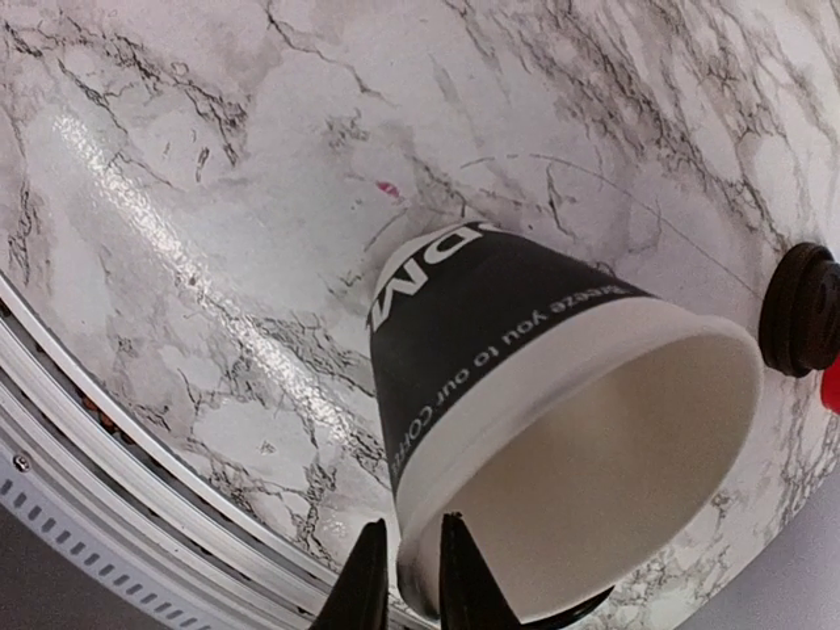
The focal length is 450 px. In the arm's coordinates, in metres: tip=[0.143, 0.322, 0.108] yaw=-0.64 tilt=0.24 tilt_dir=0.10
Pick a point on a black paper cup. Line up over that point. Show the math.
Black paper cup: pixel (512, 394)
Where the gripper would land: (414, 540)
Error right in the image ≈ 0.014 m
Error up in the image ≈ 0.043 m
Image right, in the arm's axes = (cos(yaw), sin(yaw)) = (cos(-0.64), sin(-0.64)) = (0.802, -0.597)
Image up, in the arm's axes = (-sin(yaw), cos(yaw)) = (0.597, 0.802)
Move = error right × image right + error up × image up = 0.014 × (0.802, -0.597) + 0.043 × (0.597, 0.802) = (0.037, 0.026) m
New position = tip + move = (0.143, 0.322) + (0.037, 0.026) = (0.180, 0.348) m
Length of the move = √(0.037² + 0.026²) = 0.045 m
Already lined up (within 0.02 m)? 0.045 ≥ 0.02, so no
